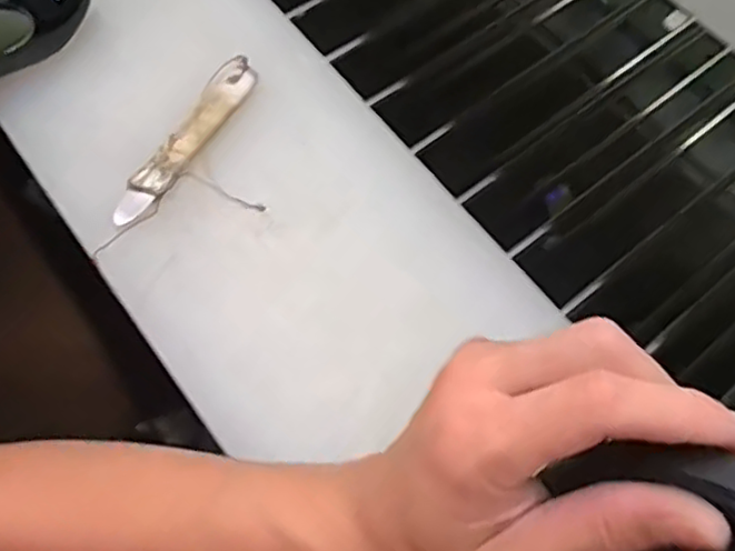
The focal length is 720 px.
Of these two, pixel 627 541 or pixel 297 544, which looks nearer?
pixel 627 541

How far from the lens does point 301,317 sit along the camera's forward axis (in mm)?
516

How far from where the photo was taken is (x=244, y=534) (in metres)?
0.320

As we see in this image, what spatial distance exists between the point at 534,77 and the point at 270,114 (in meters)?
0.265

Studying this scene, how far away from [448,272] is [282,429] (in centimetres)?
16.9

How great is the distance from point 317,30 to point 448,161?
7.27 inches

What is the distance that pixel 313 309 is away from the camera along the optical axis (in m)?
0.517

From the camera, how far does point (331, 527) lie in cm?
30.7

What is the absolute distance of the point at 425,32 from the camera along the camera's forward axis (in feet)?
2.338

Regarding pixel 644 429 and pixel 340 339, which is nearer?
pixel 644 429

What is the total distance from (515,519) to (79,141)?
0.436m

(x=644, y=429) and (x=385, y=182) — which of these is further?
(x=385, y=182)

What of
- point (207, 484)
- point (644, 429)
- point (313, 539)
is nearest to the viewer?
point (644, 429)

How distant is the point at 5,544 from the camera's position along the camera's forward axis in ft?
1.116

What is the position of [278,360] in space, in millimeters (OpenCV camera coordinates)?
(-62, 59, 507)

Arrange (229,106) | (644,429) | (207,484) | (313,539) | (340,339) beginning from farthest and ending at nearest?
(229,106)
(340,339)
(207,484)
(313,539)
(644,429)

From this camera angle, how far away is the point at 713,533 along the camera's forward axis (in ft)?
0.699

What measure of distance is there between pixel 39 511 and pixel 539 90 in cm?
53.8

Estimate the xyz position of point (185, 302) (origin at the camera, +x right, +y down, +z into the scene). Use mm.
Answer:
(-128, 19, 513)

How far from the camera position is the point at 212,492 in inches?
13.37

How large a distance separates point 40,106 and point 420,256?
1.033 ft

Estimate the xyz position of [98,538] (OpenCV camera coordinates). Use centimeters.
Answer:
(-12.2, 11.9, 33.9)

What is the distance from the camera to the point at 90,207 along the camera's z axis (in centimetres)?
52.6
